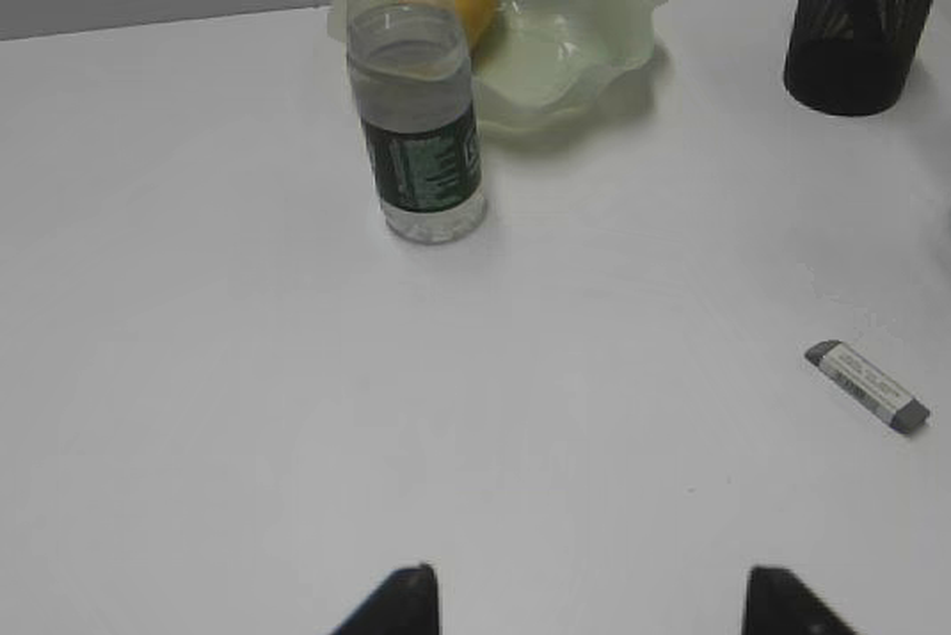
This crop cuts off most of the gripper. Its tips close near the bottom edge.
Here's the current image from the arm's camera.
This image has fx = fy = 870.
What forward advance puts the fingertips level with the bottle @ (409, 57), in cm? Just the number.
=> 34
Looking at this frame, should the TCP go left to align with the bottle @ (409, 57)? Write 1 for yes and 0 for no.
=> 1
